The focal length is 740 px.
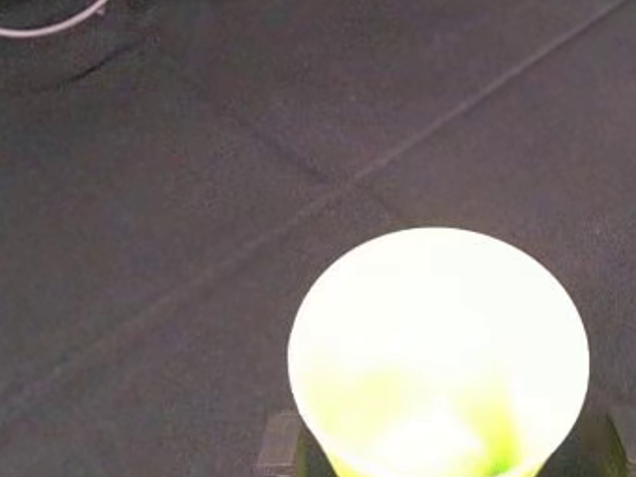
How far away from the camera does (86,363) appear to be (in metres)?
0.26

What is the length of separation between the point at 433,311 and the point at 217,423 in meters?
0.09

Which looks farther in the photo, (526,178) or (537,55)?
(537,55)

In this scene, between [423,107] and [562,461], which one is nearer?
[562,461]

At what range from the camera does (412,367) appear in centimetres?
20.1

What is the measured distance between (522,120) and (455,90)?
0.04 metres

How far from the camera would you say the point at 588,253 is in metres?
0.27

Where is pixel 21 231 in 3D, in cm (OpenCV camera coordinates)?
(-11.4, -0.3, 30.2)

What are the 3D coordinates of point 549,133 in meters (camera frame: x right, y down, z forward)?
(0.101, -0.046, 0.312)

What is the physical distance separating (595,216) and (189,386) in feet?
0.54

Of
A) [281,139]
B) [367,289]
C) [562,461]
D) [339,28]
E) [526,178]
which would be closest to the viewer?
[367,289]

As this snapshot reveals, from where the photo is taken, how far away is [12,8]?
40.4cm

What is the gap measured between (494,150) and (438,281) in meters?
0.14

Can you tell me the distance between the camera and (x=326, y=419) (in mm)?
170

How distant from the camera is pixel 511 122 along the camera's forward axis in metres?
0.32

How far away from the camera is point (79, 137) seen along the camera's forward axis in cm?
33.4

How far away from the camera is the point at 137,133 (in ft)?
1.09
